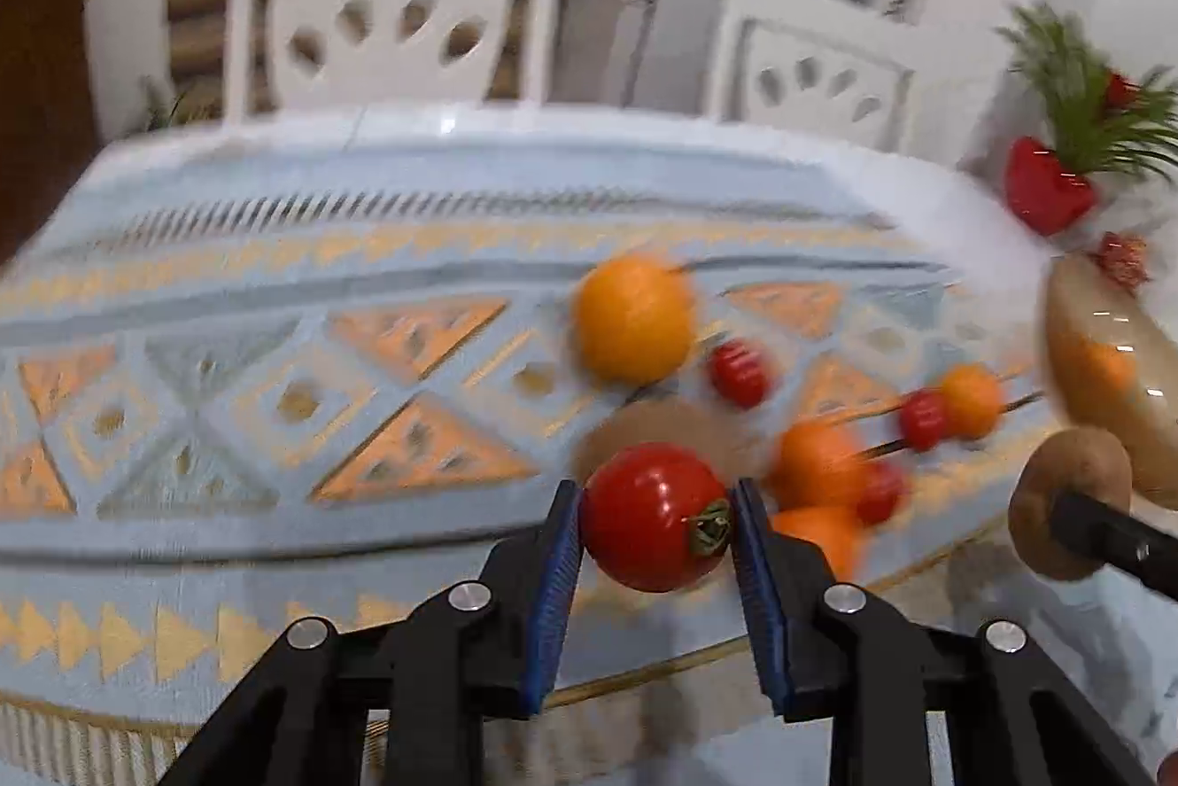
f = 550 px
<question>If pixels are streamed from the bottom row upward, does the orange at 631,303 arrive after the kiwi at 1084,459?</question>
<answer>yes</answer>
<question>Which direction, left or right from the camera's perspective, does the orange at 631,303 travel if someone pushes it directly away from the kiwi?</question>
<answer>left</answer>
<question>If a bug swapped left and right in a detector, which object would it wrongly call the left one, the kiwi or the orange at 631,303?</question>
<answer>the kiwi</answer>
<question>To focus on the cherry tomato at 655,519 instead of the orange at 631,303, should a photographer set the lens farther or nearer?</question>
<answer>nearer</answer>
<question>Which would a lidar pulse from the camera bounce back from later: the orange at 631,303 or the cherry tomato at 655,519?</question>
<answer>the orange</answer>
